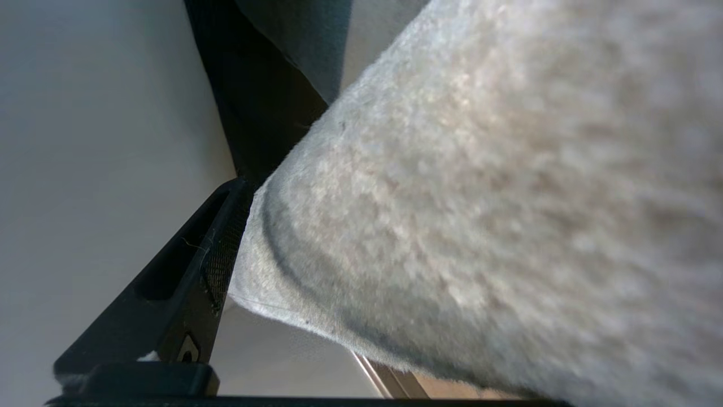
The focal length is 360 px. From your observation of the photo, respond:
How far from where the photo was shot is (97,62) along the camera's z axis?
0.657ft

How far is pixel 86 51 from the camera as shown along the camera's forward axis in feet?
0.630

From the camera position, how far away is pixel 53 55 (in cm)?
18.3

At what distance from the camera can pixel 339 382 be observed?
615 millimetres
